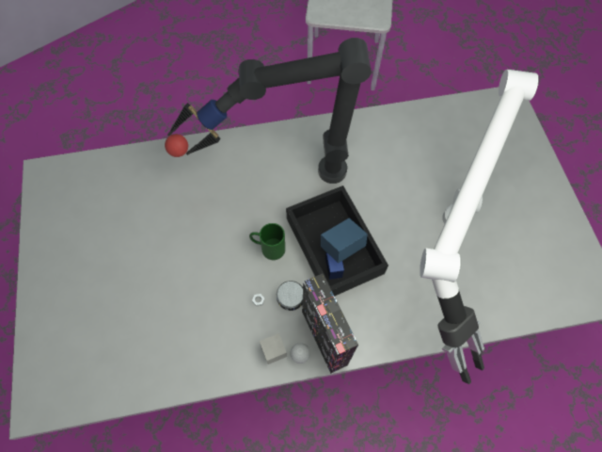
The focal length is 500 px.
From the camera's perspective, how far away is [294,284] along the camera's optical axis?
4.876 ft

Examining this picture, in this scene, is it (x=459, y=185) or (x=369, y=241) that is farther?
(x=459, y=185)

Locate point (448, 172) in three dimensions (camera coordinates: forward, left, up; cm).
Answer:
(170.0, -50.3, 18.1)

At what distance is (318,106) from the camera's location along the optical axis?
2.888m

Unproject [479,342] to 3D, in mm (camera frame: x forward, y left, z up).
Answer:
(1175, -421, -274)

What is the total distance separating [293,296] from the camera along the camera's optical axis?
1.471 meters

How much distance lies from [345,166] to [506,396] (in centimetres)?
133.5

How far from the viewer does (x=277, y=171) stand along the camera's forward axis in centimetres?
169.6

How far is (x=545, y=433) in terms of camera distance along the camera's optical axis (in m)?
2.141

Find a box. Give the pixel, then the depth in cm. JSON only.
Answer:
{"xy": [327, 323], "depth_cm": 119.1}

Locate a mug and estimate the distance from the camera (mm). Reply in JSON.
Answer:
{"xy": [271, 237], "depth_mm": 1576}

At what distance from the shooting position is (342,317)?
1.197 metres

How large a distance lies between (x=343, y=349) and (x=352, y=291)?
14.44 inches

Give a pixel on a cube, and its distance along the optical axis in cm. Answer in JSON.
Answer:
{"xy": [273, 348], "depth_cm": 138.1}

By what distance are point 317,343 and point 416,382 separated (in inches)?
39.28

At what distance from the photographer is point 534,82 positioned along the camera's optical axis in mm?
1172

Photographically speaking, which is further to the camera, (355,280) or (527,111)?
(527,111)

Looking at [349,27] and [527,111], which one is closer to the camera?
[527,111]

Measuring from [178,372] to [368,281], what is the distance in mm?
617

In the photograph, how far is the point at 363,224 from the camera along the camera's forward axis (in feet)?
5.018
